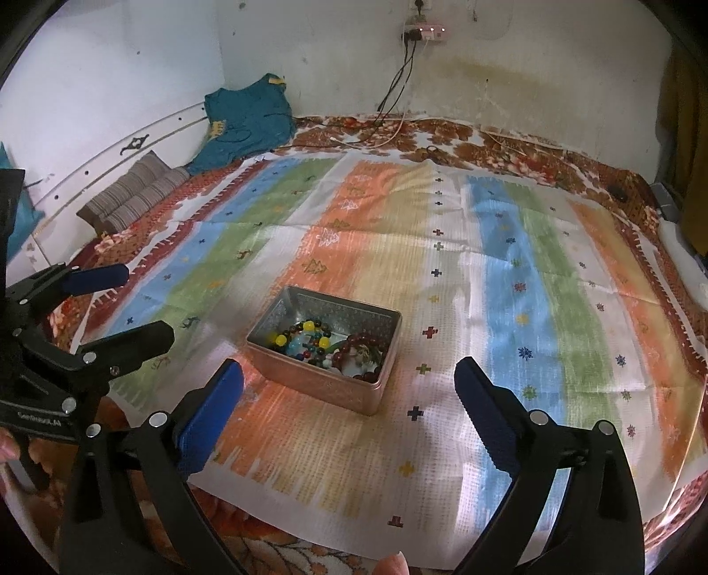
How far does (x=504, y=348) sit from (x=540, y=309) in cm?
10.4

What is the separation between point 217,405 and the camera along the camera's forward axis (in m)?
0.084

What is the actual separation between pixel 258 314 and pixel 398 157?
2.100ft

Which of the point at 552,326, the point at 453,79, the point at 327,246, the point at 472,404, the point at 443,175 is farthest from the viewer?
the point at 453,79

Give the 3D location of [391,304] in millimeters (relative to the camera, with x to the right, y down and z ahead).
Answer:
(51, 21, 368)

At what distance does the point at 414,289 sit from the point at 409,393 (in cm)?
16.6

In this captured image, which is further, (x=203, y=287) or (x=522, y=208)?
(x=522, y=208)

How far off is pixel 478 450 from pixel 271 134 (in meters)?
1.090

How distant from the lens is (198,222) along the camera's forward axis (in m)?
0.537

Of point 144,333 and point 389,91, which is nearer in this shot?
point 144,333

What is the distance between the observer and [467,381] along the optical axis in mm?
101

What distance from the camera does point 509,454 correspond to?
0.062 metres

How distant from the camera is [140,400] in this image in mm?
246

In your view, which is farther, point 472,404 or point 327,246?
point 327,246

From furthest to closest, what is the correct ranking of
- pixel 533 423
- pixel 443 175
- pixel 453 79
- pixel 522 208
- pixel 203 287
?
pixel 453 79
pixel 443 175
pixel 522 208
pixel 203 287
pixel 533 423

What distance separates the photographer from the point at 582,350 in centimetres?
28.0

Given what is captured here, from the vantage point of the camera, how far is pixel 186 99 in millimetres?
807

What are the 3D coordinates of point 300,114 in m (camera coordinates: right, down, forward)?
(-0.242, -0.803, 1.047)

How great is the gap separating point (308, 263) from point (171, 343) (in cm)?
33.3

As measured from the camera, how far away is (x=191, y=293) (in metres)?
0.387

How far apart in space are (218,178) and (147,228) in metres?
0.288

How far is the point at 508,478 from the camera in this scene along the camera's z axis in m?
0.190

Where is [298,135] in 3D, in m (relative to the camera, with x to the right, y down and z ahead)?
(-0.215, -0.597, 0.921)
